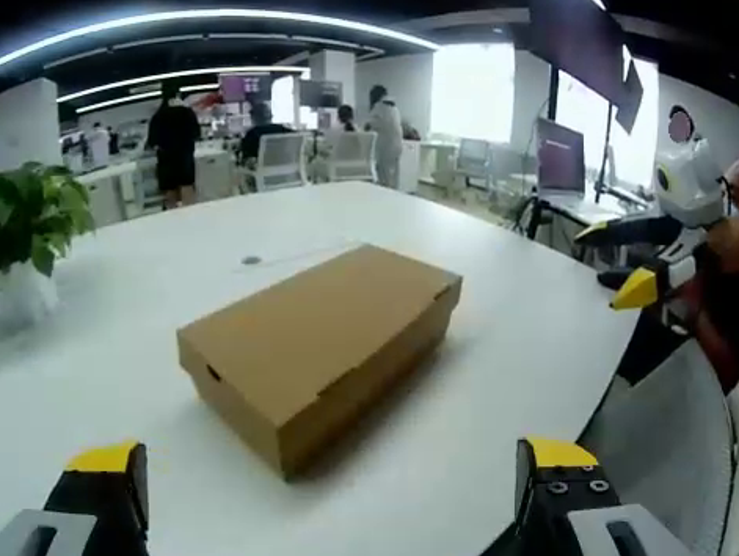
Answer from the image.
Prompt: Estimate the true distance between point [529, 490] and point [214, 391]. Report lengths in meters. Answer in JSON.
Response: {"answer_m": 0.260}

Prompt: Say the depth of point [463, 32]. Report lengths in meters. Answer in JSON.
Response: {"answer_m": 4.187}

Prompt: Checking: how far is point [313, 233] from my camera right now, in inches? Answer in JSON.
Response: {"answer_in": 30.8}

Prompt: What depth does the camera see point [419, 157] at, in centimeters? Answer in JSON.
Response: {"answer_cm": 455.3}

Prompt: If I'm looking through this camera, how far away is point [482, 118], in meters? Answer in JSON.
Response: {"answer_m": 4.755}

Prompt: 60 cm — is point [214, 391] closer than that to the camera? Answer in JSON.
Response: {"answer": true}

